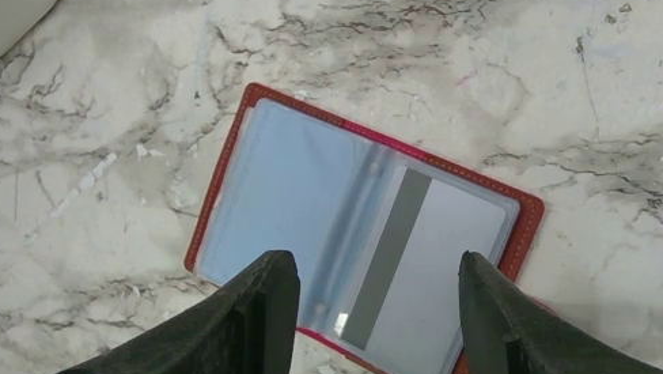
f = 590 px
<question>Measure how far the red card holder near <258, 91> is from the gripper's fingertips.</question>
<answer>0.174 m</answer>
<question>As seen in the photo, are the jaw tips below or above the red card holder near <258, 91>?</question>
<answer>below</answer>
